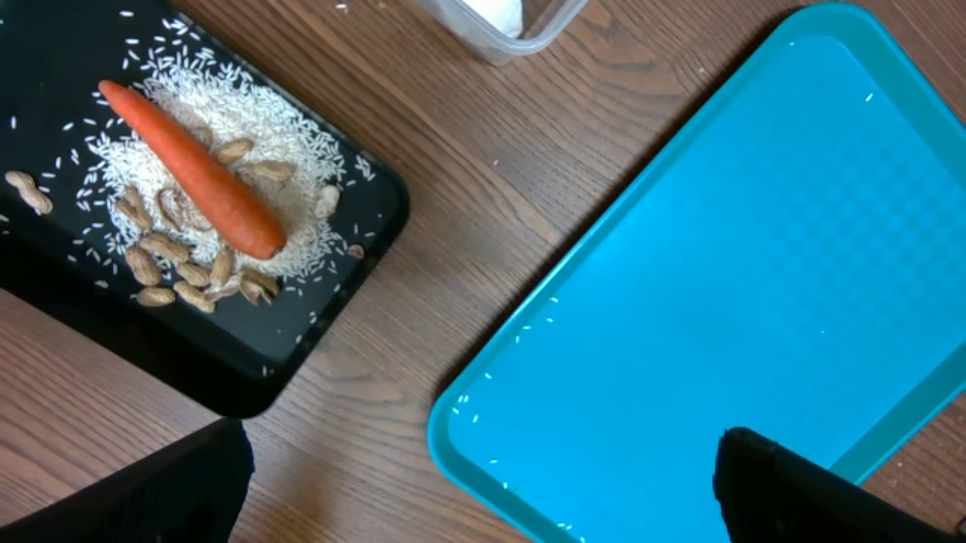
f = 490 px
For this image, determine the depth of the black tray seen at (227, 355). (in millimeters) Tell me briefly.

Approximately 328 mm.

Tell me the actual length of the carrot seen at (243, 219). (in millimeters) Tell me briefly.

Estimated 138 mm.

narrower than 10 mm, the carrot seen at (243, 219)? Return a boolean.

false

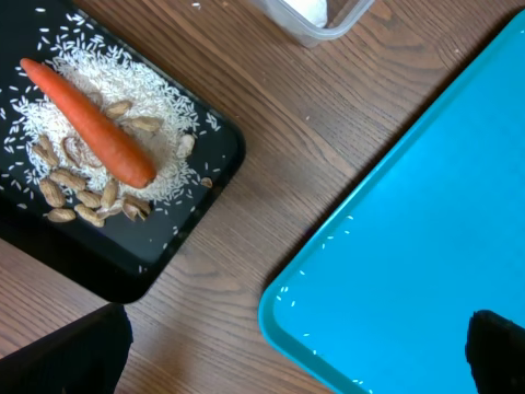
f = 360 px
For this image, determine the depth of the black tray seen at (113, 257). (in millimeters) Tell me briefly.

Approximately 328 mm.

